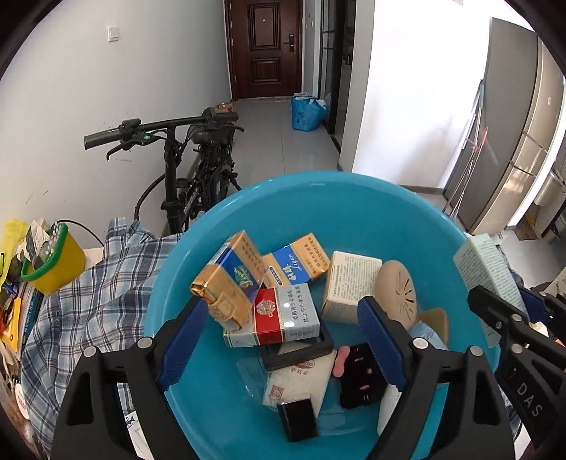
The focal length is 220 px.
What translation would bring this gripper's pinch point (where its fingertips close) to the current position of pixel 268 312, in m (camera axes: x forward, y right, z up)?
(0.066, -0.013, -0.034)

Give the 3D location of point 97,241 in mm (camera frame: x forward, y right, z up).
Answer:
(640, -744, -10)

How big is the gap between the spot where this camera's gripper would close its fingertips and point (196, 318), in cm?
5.5

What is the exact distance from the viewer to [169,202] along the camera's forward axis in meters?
0.616

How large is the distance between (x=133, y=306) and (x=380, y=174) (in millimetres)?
1645

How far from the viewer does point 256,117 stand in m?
2.587

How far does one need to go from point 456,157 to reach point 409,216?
174.8 cm

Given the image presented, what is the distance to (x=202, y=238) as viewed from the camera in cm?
20.2

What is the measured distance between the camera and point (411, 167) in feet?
4.564

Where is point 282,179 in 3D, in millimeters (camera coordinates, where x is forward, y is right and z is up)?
(253, -1, 70)

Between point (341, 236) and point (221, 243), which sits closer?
point (221, 243)

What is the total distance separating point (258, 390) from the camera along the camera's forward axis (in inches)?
7.13

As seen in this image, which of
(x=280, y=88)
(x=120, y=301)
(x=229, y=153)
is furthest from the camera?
(x=280, y=88)

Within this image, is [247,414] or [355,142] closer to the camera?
[247,414]

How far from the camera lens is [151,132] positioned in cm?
42.6

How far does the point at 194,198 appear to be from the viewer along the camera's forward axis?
84.4 centimetres

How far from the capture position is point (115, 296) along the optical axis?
23.1cm

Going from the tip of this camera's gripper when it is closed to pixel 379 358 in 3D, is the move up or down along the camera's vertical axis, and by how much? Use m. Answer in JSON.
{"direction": "down", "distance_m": 0.018}

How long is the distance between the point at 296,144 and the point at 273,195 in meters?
2.001

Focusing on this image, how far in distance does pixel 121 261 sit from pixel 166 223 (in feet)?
3.852

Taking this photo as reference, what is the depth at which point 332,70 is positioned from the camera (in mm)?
1652

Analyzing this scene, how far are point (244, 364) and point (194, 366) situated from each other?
0.065m

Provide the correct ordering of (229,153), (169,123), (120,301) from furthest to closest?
(229,153)
(169,123)
(120,301)

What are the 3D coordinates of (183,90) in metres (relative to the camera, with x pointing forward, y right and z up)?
(1.358, -0.823, 1.240)

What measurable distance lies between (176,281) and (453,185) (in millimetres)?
2023

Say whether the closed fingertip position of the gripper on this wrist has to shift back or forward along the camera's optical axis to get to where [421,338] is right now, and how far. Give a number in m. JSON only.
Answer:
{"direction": "back", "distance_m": 0.062}
